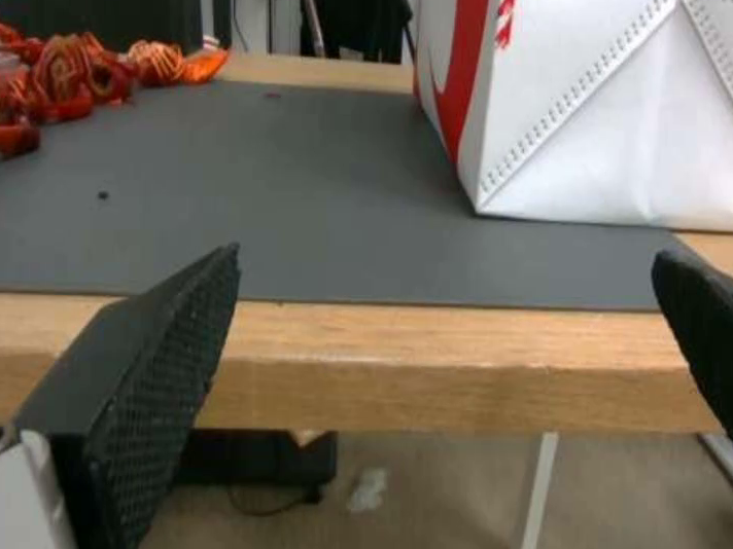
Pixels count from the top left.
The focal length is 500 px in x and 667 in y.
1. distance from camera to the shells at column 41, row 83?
Roughly 0.386 meters
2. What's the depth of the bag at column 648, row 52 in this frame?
Roughly 0.247 meters
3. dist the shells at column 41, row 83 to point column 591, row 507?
Roughly 1.228 meters
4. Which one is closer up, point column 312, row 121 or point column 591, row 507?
Point column 312, row 121
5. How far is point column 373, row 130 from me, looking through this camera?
Roughly 0.414 meters
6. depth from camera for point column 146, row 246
Roughly 0.232 meters
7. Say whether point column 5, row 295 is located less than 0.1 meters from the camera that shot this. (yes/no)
No
